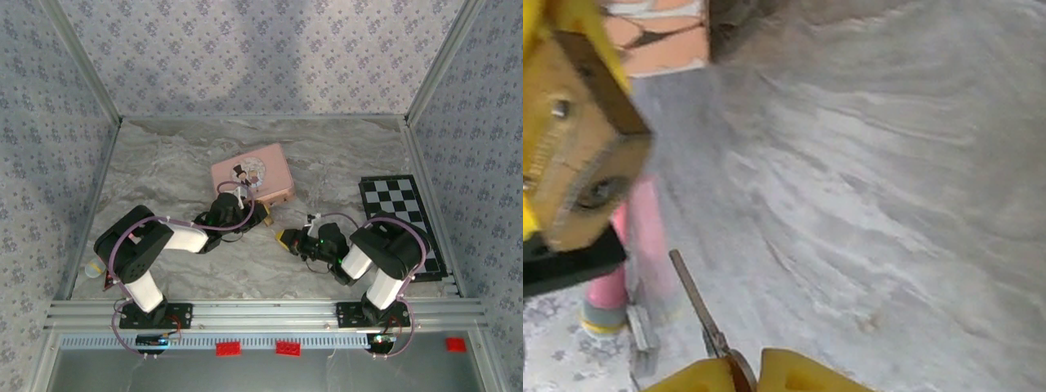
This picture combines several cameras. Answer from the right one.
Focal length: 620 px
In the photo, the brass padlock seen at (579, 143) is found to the left of the gripper.
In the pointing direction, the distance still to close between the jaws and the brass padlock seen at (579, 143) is 2.1cm.
